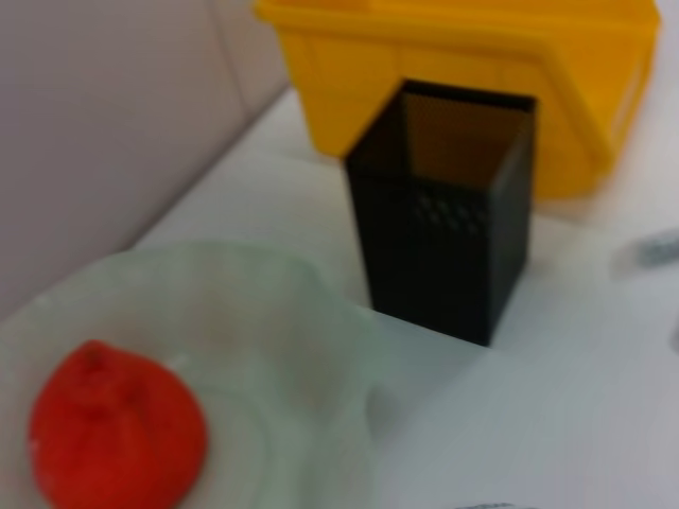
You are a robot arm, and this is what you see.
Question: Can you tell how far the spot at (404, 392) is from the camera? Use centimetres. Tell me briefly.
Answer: 33.6 centimeters from the camera.

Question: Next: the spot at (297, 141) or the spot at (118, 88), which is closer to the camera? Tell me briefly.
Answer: Pretty sure it's the spot at (118, 88).

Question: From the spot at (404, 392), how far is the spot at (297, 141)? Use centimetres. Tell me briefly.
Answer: Roughly 24.5 centimeters in a straight line.

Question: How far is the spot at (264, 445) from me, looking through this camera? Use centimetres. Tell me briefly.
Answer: Close to 32.6 centimeters.

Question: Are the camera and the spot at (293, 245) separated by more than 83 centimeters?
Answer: No.

